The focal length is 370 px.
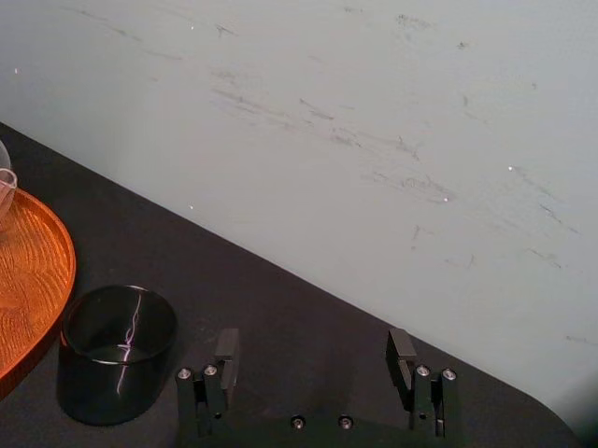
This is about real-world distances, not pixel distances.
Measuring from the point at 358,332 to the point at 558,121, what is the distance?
268 millimetres

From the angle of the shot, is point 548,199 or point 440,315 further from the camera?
point 440,315

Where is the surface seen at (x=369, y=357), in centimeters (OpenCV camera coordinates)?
(6.6, 12.5, 35.7)

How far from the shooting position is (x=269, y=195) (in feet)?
1.381

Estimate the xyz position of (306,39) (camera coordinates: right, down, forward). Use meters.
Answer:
(0.006, -0.184, 0.354)

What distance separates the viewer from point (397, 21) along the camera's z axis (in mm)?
325

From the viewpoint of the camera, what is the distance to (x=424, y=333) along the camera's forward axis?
16.47 inches

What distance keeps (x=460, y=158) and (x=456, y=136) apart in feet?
0.068

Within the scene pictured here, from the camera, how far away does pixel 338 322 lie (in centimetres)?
38.9

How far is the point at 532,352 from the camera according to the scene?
1.276 ft

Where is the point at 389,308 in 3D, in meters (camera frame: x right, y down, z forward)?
(0.101, 0.090, 0.421)

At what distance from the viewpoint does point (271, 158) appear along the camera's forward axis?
406mm

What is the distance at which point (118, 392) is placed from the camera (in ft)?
0.689

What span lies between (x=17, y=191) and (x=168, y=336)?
0.253 meters

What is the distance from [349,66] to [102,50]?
0.295 meters

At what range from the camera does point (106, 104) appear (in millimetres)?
449

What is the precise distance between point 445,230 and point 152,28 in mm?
381

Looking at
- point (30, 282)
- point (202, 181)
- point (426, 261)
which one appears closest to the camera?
point (30, 282)

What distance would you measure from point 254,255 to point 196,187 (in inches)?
4.29

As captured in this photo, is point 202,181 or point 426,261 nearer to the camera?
point 426,261

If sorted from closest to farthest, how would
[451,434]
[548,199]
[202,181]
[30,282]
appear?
[451,434]
[30,282]
[548,199]
[202,181]

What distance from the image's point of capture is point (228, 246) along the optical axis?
0.443 m

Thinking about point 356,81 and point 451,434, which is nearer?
point 451,434
